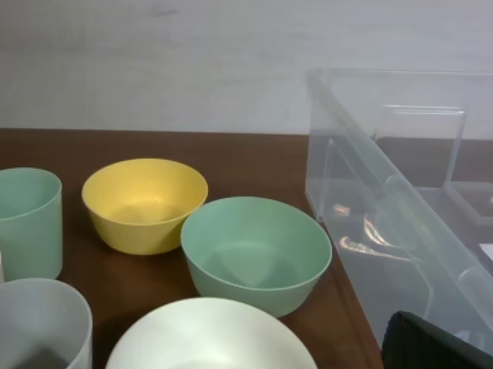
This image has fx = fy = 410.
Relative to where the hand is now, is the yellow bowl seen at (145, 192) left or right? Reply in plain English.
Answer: The yellow bowl seen at (145, 192)? left.
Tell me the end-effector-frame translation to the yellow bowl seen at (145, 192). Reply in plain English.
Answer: The fingertips will meet the yellow bowl seen at (145, 192) after a gripper-frame move of 2 in to the left, 5 in down and 13 in forward.
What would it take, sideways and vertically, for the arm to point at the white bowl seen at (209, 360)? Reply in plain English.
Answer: I'd say 0 in to the right and 6 in down.
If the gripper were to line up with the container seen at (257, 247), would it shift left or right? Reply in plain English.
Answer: The answer is right.
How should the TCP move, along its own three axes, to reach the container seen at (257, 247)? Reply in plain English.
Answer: The TCP reaches the container seen at (257, 247) after a tool-frame translation of 2 in to the right, 6 in down and 10 in forward.
